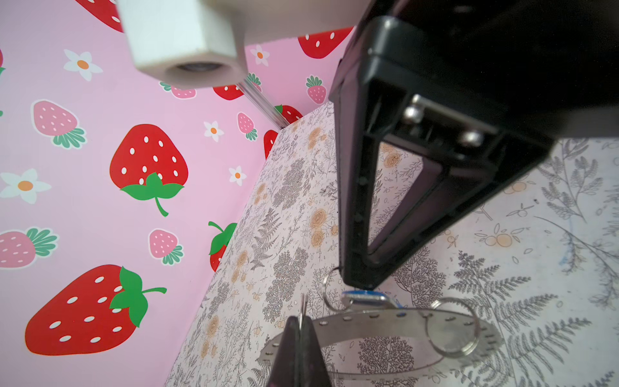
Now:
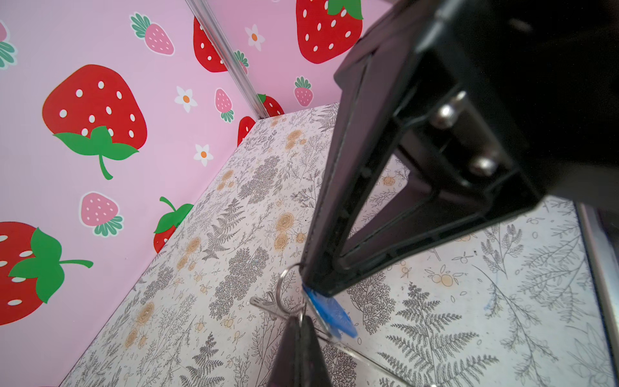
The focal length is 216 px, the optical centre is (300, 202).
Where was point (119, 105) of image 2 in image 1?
[162, 152]
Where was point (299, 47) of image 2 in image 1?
[302, 48]
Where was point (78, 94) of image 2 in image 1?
[132, 152]
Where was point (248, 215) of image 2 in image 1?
[283, 220]
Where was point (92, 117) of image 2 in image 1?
[144, 167]
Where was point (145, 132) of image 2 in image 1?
[186, 169]
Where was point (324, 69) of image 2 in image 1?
[329, 61]
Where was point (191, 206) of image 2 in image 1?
[235, 224]
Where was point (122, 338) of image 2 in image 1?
[198, 350]
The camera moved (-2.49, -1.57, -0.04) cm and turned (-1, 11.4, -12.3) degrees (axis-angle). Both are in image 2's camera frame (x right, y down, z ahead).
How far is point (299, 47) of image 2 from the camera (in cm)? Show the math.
Same point in image 1: (302, 48)
Lens distortion: small, but non-square pixels can throw off triangulation
Depth ~ 59.3 cm
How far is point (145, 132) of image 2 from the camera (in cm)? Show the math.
Same point in image 1: (186, 169)
Lens distortion: small
Corrected for the turn = (186, 169) rotated by (1, -11.4, 12.3) degrees = (136, 128)
Shift in x = 136 - 145 = -9 px, too small to triangulate
Depth ~ 54.2 cm
